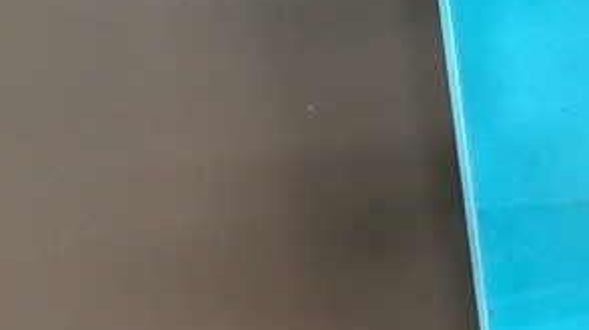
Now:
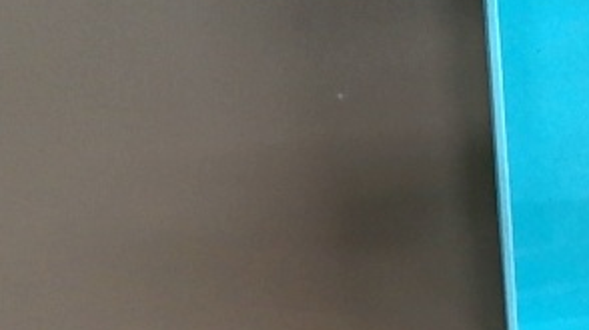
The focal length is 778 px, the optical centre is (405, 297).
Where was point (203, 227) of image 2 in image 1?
[181, 241]
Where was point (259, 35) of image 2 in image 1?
[227, 49]
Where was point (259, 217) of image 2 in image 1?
[235, 229]
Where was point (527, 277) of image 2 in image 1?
[506, 281]
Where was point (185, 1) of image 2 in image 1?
[152, 18]
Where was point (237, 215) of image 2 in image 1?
[214, 228]
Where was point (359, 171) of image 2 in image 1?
[332, 181]
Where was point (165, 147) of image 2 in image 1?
[139, 163]
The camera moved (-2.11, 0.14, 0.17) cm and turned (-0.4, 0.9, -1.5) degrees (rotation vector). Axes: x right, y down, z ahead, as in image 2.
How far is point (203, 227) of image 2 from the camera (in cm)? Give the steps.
Same point in image 1: (181, 241)
Lens distortion: small
With the camera's turn undone = (181, 241) rotated by (0.4, -0.9, 1.5) degrees = (169, 229)
Shift in x = 169 − 203 = -34 px
Pixels from centre = 169 − 405 = -236 px
Depth = (focal length × move right − pixels from centre × move ahead) ÷ shift = (778 × (-2.11) − (-236) × 0.17) ÷ (-34) = (-1641.58 − (-40.12)) ÷ (-34) = -1601.46 ÷ (-34) = 47.1 cm
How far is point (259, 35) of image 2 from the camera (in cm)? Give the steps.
Same point in image 1: (227, 49)
Lens distortion: small
With the camera's turn undone = (227, 49) rotated by (0.4, -0.9, 1.5) degrees = (220, 37)
Shift in x = 220 − 259 = -39 px
Pixels from centre = 220 − 405 = -185 px
Depth = (focal length × move right − pixels from centre × move ahead) ÷ shift = (778 × (-2.11) − (-185) × 0.17) ÷ (-39) = (-1641.58 − (-31.45)) ÷ (-39) = -1610.13 ÷ (-39) = 41.3 cm
